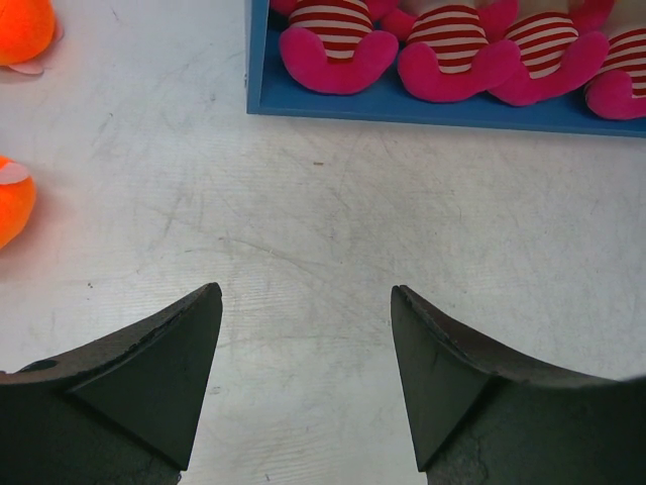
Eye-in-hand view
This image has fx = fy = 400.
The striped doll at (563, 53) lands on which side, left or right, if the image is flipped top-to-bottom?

right

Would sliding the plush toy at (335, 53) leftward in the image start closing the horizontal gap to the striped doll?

no

